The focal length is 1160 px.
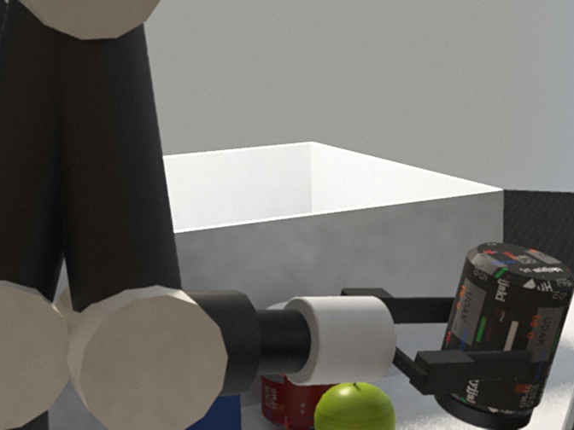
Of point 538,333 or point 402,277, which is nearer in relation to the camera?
point 538,333

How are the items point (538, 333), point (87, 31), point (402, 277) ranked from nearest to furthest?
point (87, 31) < point (538, 333) < point (402, 277)

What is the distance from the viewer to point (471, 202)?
44.52 inches

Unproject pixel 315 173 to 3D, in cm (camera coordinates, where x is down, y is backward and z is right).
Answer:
(-5.3, -148.5, 3.7)

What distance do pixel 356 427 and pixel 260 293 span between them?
18.6cm

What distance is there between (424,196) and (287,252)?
0.270m

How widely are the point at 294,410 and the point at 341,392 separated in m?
0.081

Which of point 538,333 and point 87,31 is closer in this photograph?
point 87,31

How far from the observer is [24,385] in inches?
26.95

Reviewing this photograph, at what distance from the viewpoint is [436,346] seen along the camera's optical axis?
114.2 centimetres

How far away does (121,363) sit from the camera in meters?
0.665

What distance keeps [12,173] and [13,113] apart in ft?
0.114

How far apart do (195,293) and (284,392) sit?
0.282 metres

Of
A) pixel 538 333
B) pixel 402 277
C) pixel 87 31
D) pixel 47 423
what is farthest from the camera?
pixel 402 277

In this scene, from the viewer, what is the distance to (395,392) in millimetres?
1077

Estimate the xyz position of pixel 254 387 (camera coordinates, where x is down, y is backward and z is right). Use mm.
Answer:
(157, -1055, -29)

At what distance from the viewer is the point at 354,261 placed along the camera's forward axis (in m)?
1.080

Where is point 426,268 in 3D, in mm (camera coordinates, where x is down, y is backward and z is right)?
(52, -1119, 135)

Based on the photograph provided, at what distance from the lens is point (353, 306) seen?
77.6 cm

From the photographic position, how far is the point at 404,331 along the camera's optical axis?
112.0 cm

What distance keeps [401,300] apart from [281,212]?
636 mm

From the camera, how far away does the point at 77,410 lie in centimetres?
97.9
